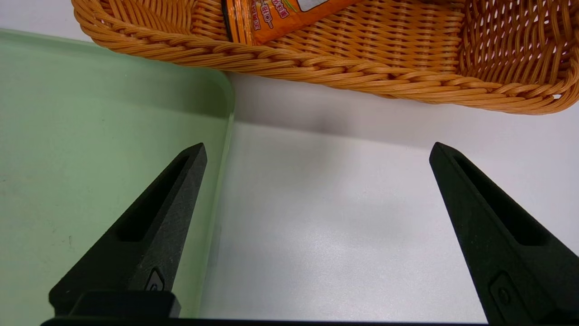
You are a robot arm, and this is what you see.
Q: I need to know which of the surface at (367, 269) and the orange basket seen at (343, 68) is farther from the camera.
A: The surface at (367, 269)
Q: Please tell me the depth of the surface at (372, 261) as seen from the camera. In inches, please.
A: About 9.1 inches
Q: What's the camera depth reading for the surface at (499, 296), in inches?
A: About 3.0 inches
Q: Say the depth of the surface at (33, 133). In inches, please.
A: About 9.2 inches
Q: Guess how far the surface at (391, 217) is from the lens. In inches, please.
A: About 9.3 inches
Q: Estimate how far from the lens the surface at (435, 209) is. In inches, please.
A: About 9.4 inches
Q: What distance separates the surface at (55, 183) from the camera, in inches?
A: About 9.0 inches
